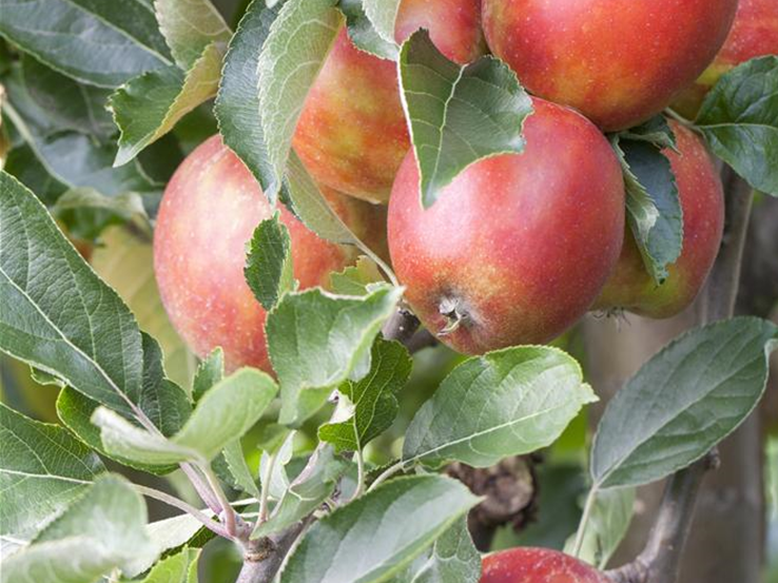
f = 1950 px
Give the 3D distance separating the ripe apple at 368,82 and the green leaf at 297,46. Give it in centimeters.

3.0cm

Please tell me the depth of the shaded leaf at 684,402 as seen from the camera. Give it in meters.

0.640m

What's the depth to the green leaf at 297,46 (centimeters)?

52.7cm

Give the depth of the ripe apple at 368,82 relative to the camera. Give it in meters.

0.550m

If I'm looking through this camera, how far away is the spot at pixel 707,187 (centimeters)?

57.9cm

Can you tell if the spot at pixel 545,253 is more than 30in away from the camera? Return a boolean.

false

